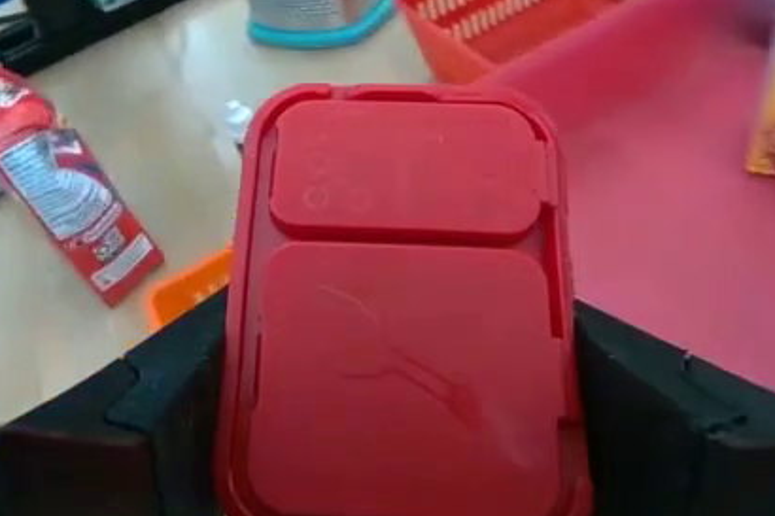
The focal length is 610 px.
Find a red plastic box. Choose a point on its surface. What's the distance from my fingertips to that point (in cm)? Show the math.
Where the fingertips would meet: at (379, 302), depth ≈ 10.9 cm
Red plastic box: at (401, 431), depth ≈ 7.7 cm
Ahead = object depth - fingertip depth = 7.7 - 10.9 = -3.2 cm
Right of the fingertips ≈ 0.0 cm
Down from the fingertips ≈ 1.1 cm
Distance = sqrt(ahead^2 + right^2 + down^2) = sqrt((-3.2)^2 + 0.0^2 + 1.1^2) = 3.4 cm
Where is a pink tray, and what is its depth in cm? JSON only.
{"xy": [755, 265], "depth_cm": 26.6}
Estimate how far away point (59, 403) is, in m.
0.064
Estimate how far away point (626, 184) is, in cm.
30.8
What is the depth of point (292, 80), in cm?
44.2
